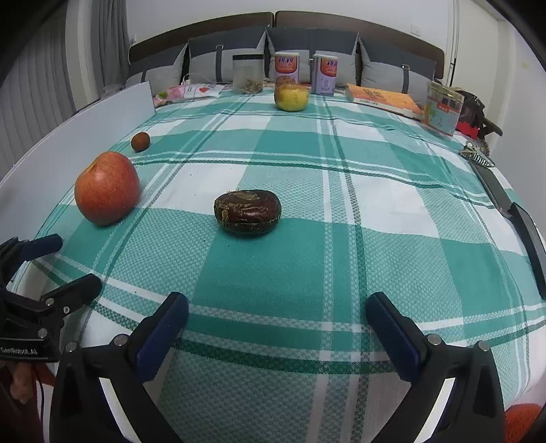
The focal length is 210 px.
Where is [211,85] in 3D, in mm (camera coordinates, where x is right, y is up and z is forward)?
(-197, 451, 498)

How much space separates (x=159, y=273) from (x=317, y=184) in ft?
0.47

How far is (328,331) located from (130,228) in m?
0.16

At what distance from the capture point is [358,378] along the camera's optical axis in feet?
0.26

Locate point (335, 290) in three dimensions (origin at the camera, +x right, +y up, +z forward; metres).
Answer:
(0.034, -0.032, 0.113)

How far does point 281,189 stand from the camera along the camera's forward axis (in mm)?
173

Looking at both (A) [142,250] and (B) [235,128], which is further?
(B) [235,128]

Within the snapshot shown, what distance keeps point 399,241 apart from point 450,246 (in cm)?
5.5

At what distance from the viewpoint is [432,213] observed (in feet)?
0.52

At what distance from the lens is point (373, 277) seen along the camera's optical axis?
0.12 meters

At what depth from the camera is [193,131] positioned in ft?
0.91

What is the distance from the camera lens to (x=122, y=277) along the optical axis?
11.4 cm

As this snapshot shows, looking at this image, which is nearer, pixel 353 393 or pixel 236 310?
pixel 353 393

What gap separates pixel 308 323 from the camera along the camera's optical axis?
100 mm

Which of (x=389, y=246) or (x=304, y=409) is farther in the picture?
(x=389, y=246)

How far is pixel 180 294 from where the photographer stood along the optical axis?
9.7 cm

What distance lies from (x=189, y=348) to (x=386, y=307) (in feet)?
0.33

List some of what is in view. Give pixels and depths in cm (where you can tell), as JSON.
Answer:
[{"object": "dark brown wrinkled fruit", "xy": [248, 212], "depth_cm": 12.5}, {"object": "dark strap", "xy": [525, 231]}]
